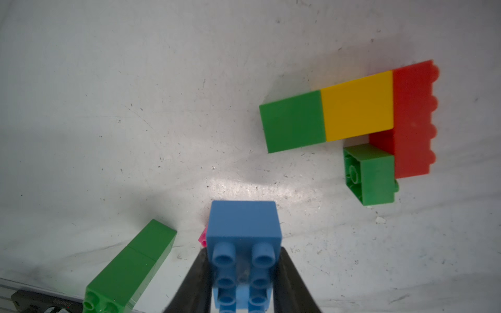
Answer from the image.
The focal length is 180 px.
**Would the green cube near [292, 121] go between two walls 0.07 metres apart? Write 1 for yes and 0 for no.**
1

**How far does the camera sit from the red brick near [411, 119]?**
approximately 0.10 metres

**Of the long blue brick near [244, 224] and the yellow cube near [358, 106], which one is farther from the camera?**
the yellow cube

